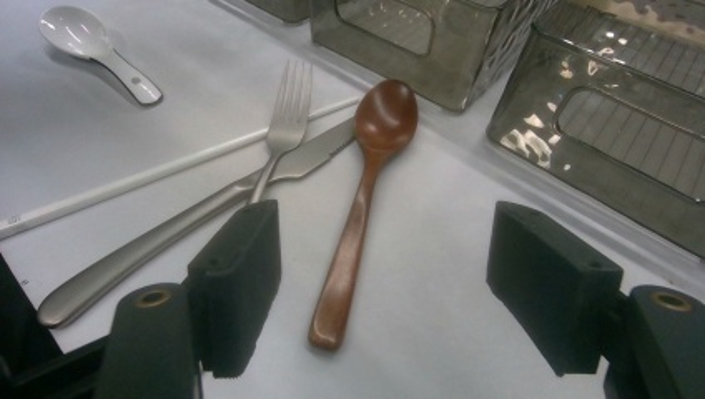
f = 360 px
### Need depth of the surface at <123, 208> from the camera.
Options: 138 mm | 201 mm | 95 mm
201 mm

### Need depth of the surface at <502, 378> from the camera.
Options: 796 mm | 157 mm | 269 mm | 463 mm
157 mm

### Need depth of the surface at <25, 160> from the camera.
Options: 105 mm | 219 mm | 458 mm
219 mm

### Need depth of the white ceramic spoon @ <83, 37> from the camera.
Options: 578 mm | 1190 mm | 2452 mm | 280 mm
280 mm

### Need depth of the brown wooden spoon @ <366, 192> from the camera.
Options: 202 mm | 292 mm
202 mm

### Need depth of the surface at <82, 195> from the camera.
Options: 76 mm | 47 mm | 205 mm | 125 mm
205 mm

